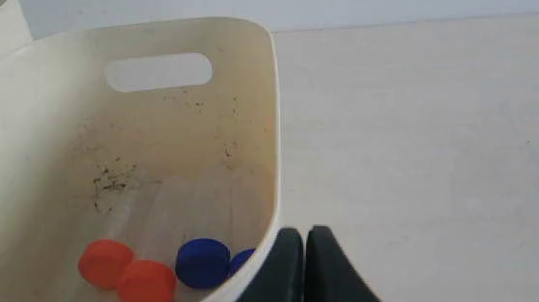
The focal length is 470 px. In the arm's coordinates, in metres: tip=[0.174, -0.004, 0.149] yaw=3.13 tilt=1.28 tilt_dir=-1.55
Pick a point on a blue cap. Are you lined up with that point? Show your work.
Blue cap: pixel (203, 260)
Going straight down, the gripper lands: below the image
Gap right in the image ≈ -0.078 m
Gap up in the image ≈ 0.114 m
Image right, in the arm's axes = (cos(yaw), sin(yaw)) = (cos(3.13), sin(3.13)) = (-1.000, 0.012)
Image up, in the arm's axes = (-sin(yaw), cos(yaw)) = (-0.012, -1.000)
Move = gap right * image right + gap up * image up = -0.078 * (-1.000, 0.012) + 0.114 * (-0.012, -1.000) = (0.077, -0.115) m
New position = tip + move = (0.174, -0.004) + (0.077, -0.115) = (0.251, -0.119) m
Distance to move = sqrt(0.077^2 + (-0.115)^2) = 0.138 m
Lined up (within 0.02 m)? 0.138 >= 0.02, so no
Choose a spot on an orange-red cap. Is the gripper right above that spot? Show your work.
Orange-red cap: pixel (103, 260)
Going straight down, the gripper lands: below the image
Gap right in the image ≈ -0.143 m
Gap up in the image ≈ 0.120 m
Image right, in the arm's axes = (cos(yaw), sin(yaw)) = (cos(3.13), sin(3.13)) = (-1.000, 0.012)
Image up, in the arm's axes = (-sin(yaw), cos(yaw)) = (-0.012, -1.000)
Move = gap right * image right + gap up * image up = -0.143 * (-1.000, 0.012) + 0.120 * (-0.012, -1.000) = (0.142, -0.122) m
New position = tip + move = (0.174, -0.004) + (0.142, -0.122) = (0.316, -0.126) m
Distance to move = sqrt(0.142^2 + (-0.122)^2) = 0.187 m
Lined up (within 0.02 m)? 0.187 >= 0.02, so no
